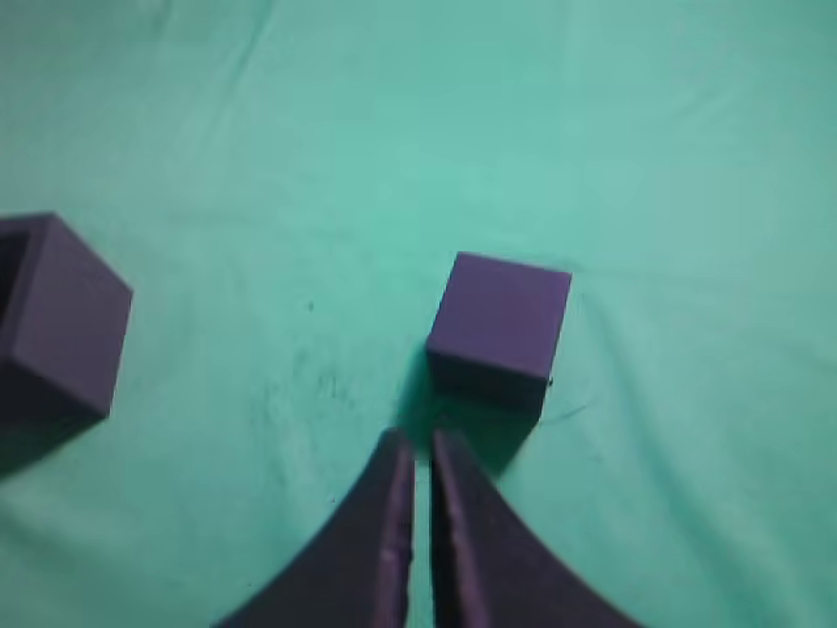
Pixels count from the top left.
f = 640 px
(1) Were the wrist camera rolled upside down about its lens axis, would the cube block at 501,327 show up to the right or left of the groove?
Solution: Left
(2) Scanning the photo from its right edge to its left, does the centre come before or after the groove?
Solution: Before
